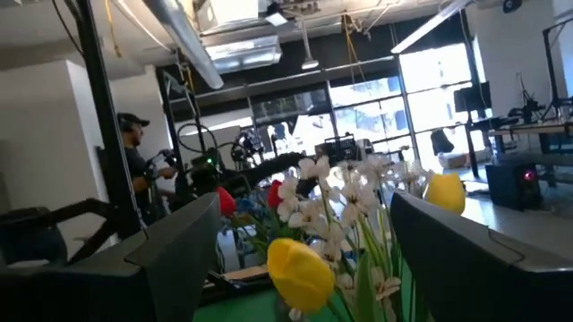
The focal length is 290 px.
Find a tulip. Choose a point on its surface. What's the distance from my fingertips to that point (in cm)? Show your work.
Where the fingertips would meet: at (313, 207), depth ≈ 10.9 cm
Tulip: at (301, 275), depth ≈ 16.2 cm
Ahead = object depth - fingertip depth = 16.2 - 10.9 = 5.3 cm
Right of the fingertips ≈ -0.2 cm
Down from the fingertips ≈ 4.8 cm
Distance = √(ahead² + right² + down²) = √(5.3² + (-0.2)² + 4.8²) = 7.2 cm
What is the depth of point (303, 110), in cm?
498.6
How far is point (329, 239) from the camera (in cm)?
26.5
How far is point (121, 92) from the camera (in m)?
4.679
